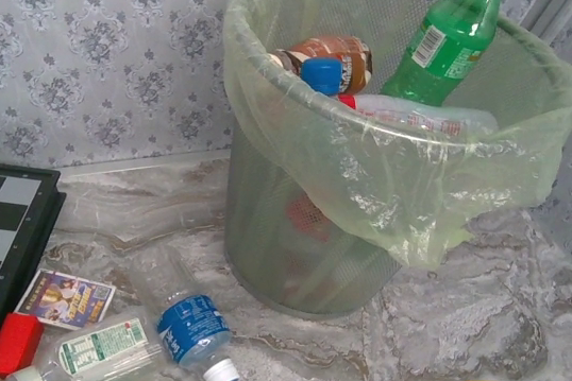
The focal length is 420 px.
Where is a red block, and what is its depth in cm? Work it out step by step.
Pixel: (20, 334)
Edges: (2, 377), (29, 315)
Size in pixels = √((29 - 2)² + (377 - 315)²) = 68 px
True size ≈ 6.1 cm
Depth = focal length × true size / size in pixels = 420 × 6.1 / 68 = 37.7 cm
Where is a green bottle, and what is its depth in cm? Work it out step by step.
Pixel: (457, 32)
Edges: (418, 31), (473, 64)
Size in pixels = √((473 - 418)² + (64 - 31)²) = 64 px
True size ≈ 5.3 cm
Depth = focal length × true size / size in pixels = 420 × 5.3 / 64 = 34.8 cm
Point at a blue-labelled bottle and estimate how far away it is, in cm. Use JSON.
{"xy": [192, 329], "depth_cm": 39.3}
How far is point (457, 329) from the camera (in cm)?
50.6
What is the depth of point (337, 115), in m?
0.251
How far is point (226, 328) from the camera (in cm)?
41.4
